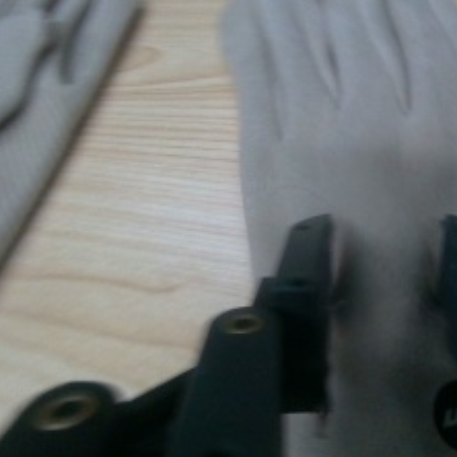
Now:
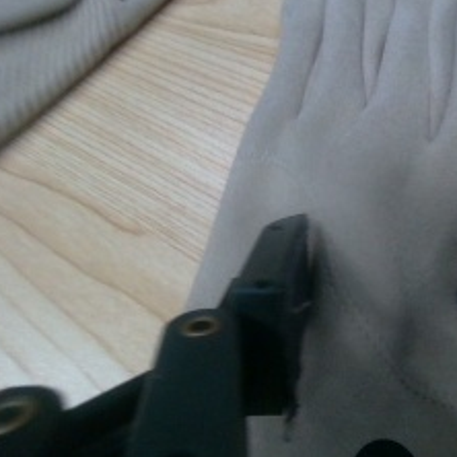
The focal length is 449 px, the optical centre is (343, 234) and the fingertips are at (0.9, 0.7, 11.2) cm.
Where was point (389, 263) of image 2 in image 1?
[409, 236]
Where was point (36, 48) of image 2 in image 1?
[3, 155]
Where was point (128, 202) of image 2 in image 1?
[150, 265]
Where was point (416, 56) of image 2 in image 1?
[366, 50]
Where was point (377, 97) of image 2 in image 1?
[347, 95]
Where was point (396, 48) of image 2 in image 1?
[345, 49]
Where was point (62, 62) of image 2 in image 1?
[33, 160]
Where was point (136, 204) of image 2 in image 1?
[158, 265]
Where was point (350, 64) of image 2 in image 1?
[309, 76]
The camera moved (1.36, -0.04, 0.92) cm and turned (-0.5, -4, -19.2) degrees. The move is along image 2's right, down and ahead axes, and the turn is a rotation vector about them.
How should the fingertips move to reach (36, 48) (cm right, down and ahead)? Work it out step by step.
Match in image 1: (3, 155)
Lens distortion: small
Corrected for the turn = (3, 155) rotated by (0.5, 4, 19.2) degrees = (91, 57)
Parallax in x = 91 − 36 = 55 px
Pixels from centre = 91 − 343 = -252 px
Depth = (focal length × move right − pixels from centre × move ahead) ÷ parallax = (449 × 1.36 − (-252) × 0.92) ÷ 55 = (610.64 − (-231.84)) ÷ 55 = 842.48 ÷ 55 = 15.3 cm
Right of the camera ≈ -10.6 cm
Down from the camera ≈ -6.4 cm
From the fingertips = (right, down, depth) − fingertips = (-10.6, -6.4, 15.3) − (0.9, 0.7, 11.2) = (-11.5, -7.1, 4.1) cm
Between the fingers? no
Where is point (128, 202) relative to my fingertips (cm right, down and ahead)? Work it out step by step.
Match in image 1: (150, 265)
Lens distortion: small
Corrected for the turn = (150, 265) rotated by (0.5, 4, 19.2) degrees = (187, 202)
Parallax in x = 187 − 128 = 59 px
Pixels from centre = 187 − 343 = -156 px
Depth = (focal length × move right − pixels from centre × move ahead) ÷ parallax = (449 × 1.36 − (-156) × 0.92) ÷ 59 = (610.64 − (-143.52)) ÷ 59 = 754.16 ÷ 59 = 12.8 cm
Right of the camera = (x − centre x) × depth ÷ focal length = (128 − 343) × 12.8 ÷ 449 = -6.1 cm
Down from the camera = (y − centre y) × depth ÷ focal length = (202 − 234) × 12.8 ÷ 449 = -0.9 cm
From the fingertips = (right, down, depth) − fingertips = (-6.1, -0.9, 12.8) − (0.9, 0.7, 11.2) = (-7.0, -1.6, 1.6) cm
Between the fingers? no
